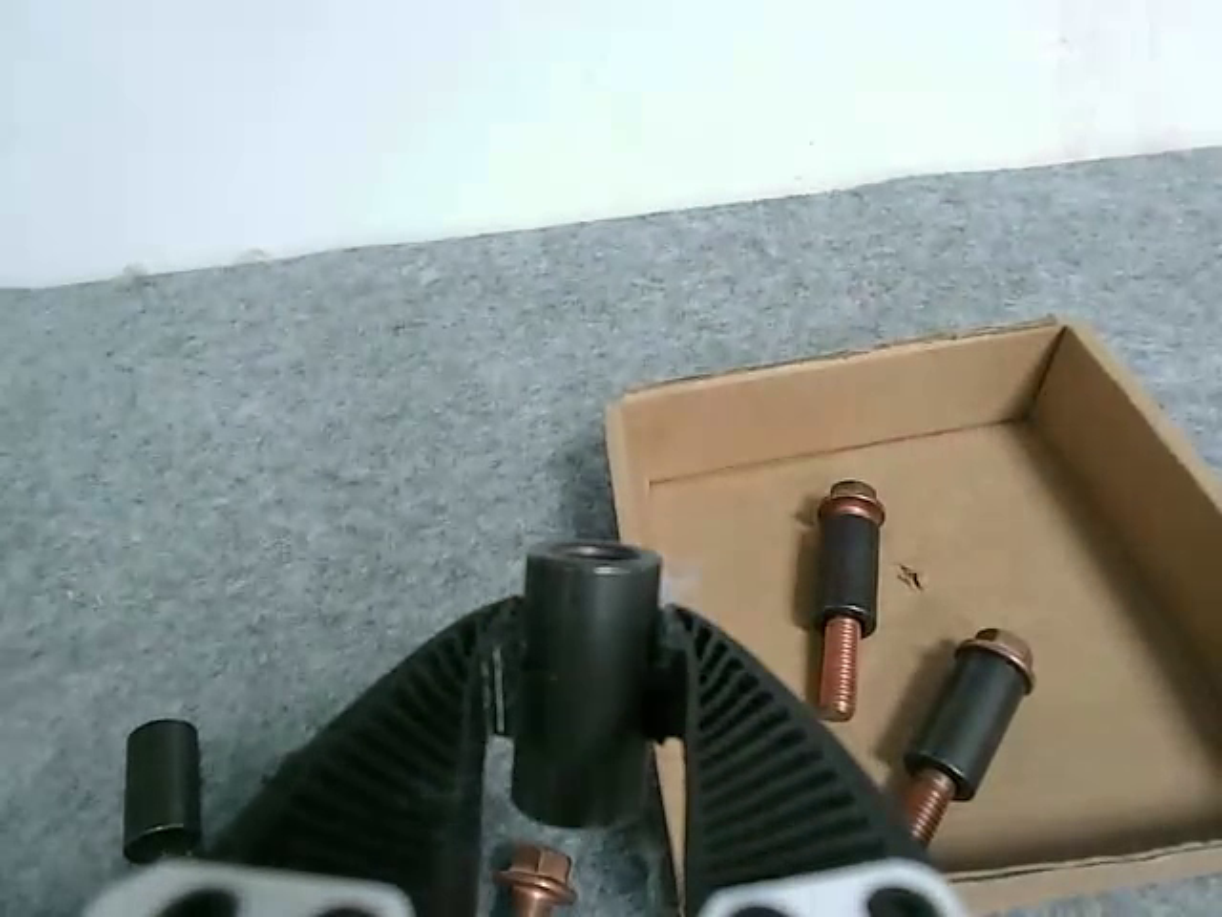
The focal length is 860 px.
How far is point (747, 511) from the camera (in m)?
0.29
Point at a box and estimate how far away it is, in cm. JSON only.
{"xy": [1054, 514], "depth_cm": 27.1}
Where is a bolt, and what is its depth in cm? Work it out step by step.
Position in the image: (537, 877)
Opposite edges: (495, 880), (568, 880)
Span in pixels = 568 - 495 = 73 px
Physical span ≈ 1.8 cm
Distance = focal length · physical span / span in pixels = 860 · 1.8 / 73 = 21.2 cm
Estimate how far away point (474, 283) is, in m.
0.40
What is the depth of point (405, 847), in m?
0.08
